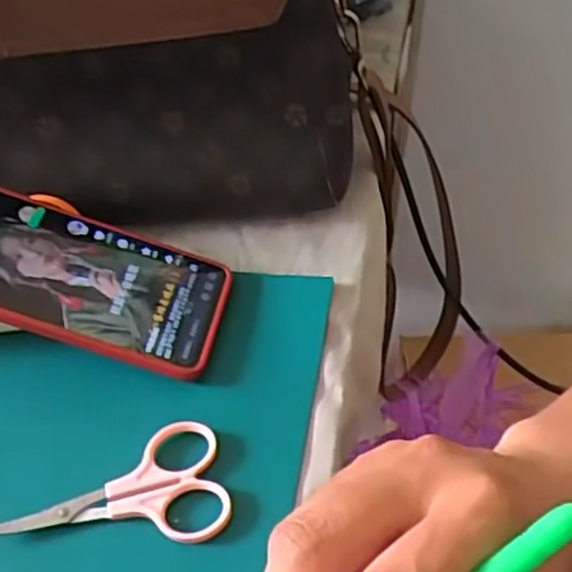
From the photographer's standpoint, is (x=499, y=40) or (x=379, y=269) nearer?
(x=379, y=269)

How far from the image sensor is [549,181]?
1012mm

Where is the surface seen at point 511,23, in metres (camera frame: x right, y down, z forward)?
(0.271, -0.316, 0.880)

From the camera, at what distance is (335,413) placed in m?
0.38

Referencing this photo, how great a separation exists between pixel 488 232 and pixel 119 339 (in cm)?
78.9

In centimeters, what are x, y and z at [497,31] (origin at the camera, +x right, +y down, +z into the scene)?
(25.4, -30.7, 88.0)

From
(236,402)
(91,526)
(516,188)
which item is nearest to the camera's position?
(91,526)

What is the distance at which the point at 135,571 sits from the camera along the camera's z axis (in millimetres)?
347

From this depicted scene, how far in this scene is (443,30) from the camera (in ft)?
2.74

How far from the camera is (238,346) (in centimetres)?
41.2

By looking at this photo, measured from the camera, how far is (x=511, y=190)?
3.421 ft

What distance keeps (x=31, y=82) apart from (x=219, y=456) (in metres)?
0.23

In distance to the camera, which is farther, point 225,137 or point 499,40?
point 499,40

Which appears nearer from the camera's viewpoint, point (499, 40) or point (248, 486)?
point (248, 486)

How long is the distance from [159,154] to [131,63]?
5.6 centimetres

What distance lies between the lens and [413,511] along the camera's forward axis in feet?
0.69

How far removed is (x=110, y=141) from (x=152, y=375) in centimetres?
14.0

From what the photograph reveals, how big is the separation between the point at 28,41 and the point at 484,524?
1.054 ft

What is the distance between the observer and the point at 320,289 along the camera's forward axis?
42.9 cm

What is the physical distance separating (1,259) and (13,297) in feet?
0.09

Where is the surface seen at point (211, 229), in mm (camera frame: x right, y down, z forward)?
(-47, -35, 463)

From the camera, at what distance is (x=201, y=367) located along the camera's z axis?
0.39 m

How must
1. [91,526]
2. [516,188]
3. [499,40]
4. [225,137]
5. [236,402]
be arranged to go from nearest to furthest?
[91,526] → [236,402] → [225,137] → [499,40] → [516,188]
